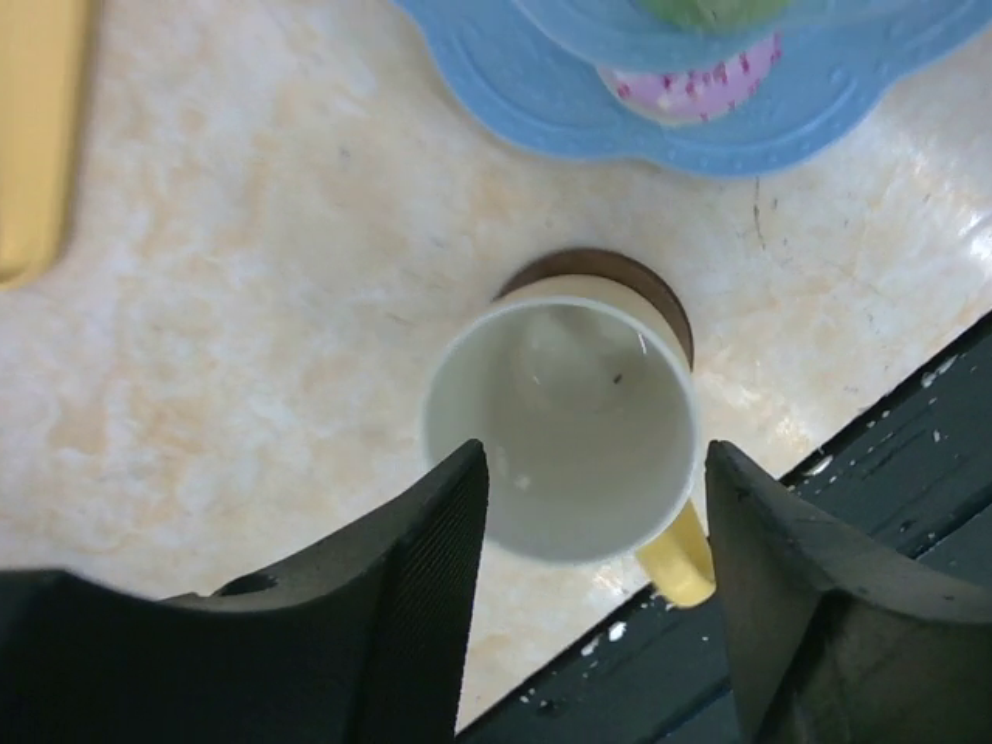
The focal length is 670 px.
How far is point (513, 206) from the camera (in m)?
0.278
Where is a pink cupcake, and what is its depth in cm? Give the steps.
Location: (679, 99)
Edges: (620, 101), (768, 72)
Apparent size = √((768 − 620)² + (101 − 72)²) = 151 px
True size ≈ 5.1 cm
Depth = focal length × true size ÷ apparent size = 670 × 5.1 ÷ 151 = 22.6 cm
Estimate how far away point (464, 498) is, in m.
0.119
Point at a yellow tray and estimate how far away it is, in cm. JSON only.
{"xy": [8, 45], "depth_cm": 27.4}
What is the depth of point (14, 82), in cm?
27.7
